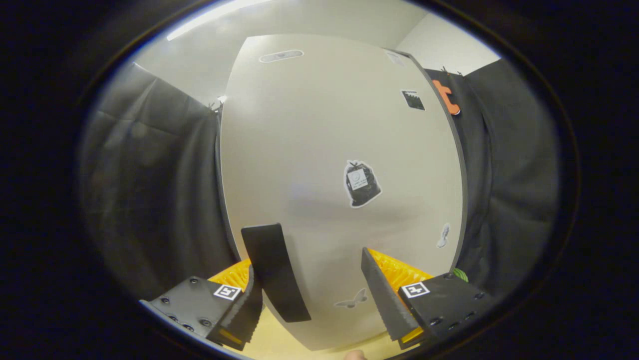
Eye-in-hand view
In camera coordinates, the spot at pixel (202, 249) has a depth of 56.2 cm.
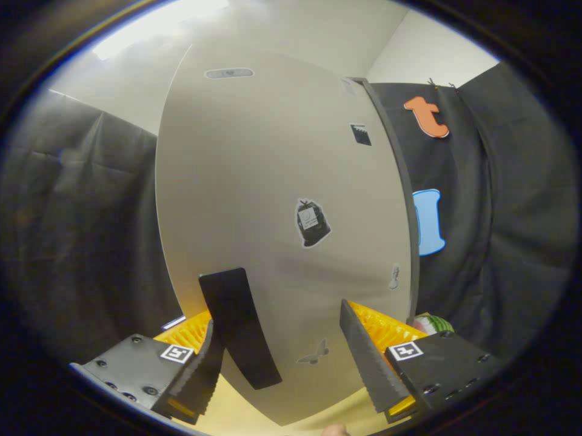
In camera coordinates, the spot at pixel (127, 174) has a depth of 63.1 cm.
